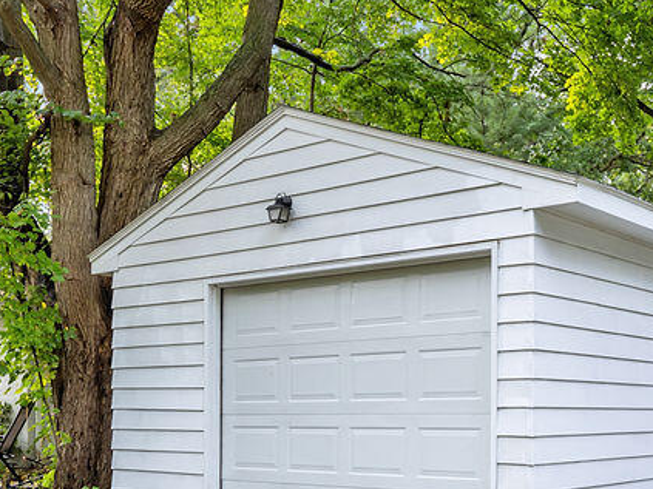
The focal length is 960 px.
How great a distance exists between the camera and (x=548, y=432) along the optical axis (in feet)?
18.9

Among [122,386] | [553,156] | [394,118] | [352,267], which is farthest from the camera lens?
[553,156]

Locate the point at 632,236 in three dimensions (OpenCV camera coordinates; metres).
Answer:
(2.20, -0.06, 6.72)

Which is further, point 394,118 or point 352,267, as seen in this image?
point 394,118

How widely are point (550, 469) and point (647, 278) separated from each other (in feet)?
6.49

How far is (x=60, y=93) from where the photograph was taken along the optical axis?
31.2 ft

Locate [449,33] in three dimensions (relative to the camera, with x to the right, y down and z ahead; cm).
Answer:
(161, -269, 1249)

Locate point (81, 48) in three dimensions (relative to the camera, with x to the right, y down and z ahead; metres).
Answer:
(-2.25, -1.80, 9.61)

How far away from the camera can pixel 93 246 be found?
9.21m

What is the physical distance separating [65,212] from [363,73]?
4740mm

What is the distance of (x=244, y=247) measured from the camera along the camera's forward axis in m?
7.60

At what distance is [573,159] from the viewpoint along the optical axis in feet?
50.7

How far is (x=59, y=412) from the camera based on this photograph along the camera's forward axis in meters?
9.06

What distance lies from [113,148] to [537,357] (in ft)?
17.5

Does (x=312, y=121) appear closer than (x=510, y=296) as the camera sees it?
No

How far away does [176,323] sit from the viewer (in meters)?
8.12

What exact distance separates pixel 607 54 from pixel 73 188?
22.0 feet

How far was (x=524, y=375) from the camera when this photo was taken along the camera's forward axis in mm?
5698

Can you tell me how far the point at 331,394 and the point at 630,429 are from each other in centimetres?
220

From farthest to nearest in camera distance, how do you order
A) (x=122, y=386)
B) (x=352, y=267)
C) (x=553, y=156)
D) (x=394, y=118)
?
(x=553, y=156)
(x=394, y=118)
(x=122, y=386)
(x=352, y=267)

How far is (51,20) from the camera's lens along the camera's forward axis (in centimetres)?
964

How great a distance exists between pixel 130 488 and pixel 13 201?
4053mm

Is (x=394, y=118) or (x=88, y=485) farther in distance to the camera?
(x=394, y=118)
